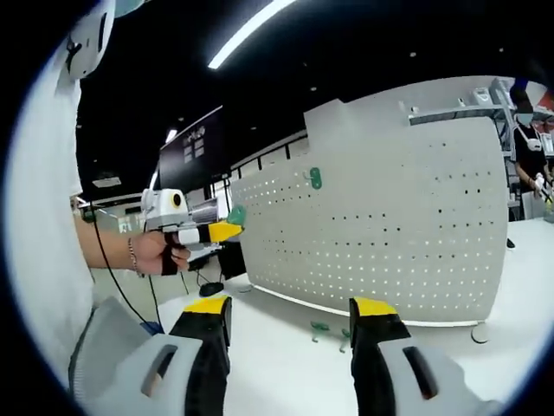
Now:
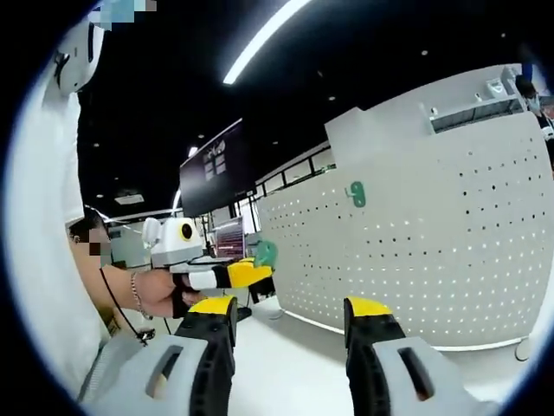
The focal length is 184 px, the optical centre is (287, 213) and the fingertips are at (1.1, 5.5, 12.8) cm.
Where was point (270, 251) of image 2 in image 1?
[241, 213]
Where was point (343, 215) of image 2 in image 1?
[304, 196]
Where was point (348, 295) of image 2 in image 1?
[317, 277]
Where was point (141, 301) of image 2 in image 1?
[137, 259]
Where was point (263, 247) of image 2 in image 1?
[235, 210]
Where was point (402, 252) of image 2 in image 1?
[365, 241]
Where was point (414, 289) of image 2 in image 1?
[376, 275]
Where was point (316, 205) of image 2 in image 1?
[282, 187]
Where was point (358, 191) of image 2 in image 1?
[316, 175]
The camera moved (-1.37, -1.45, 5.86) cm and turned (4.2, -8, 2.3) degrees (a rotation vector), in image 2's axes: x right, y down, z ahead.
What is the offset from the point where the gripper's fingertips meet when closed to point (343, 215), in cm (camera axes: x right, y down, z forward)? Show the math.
Same point in image 1: (304, 196)
Lens distortion: too large to triangulate
Depth ~ 33.3 cm
Right of the camera ~ 10.5 cm
Down from the camera ~ 0.4 cm
Offset = (right, down, depth) - fingertips = (10.5, 0.4, 33.3) - (1.1, 5.5, 12.8) = (9.4, -5.1, 20.5) cm
Between the fingers? no
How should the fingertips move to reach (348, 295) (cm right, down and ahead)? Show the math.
Same point in image 1: (317, 277)
Lens distortion: too large to triangulate
Depth ~ 34.0 cm
Right of the camera ~ 12.7 cm
Down from the camera ~ 17.1 cm
Offset = (right, down, depth) - fingertips = (12.7, 17.1, 34.0) - (1.1, 5.5, 12.8) = (11.6, 11.6, 21.2) cm
Between the fingers? no
